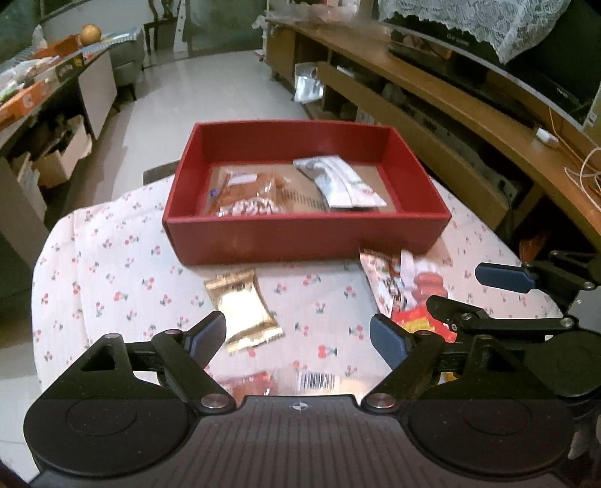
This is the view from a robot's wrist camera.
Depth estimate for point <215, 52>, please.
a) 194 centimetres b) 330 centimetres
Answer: a
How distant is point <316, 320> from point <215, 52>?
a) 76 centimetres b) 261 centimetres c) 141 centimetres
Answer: b
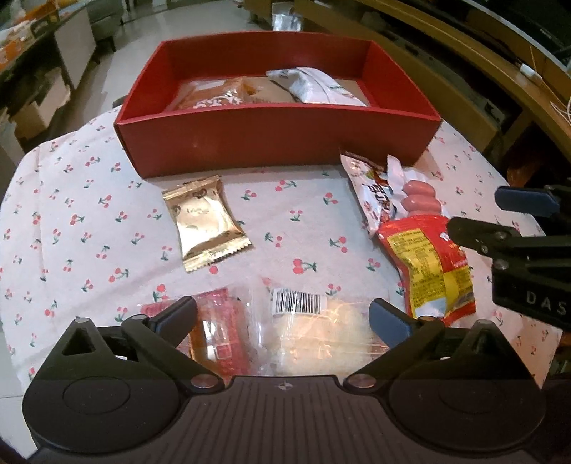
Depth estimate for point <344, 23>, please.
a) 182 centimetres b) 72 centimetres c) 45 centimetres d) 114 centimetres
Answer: c
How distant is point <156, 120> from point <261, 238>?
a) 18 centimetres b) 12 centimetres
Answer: b
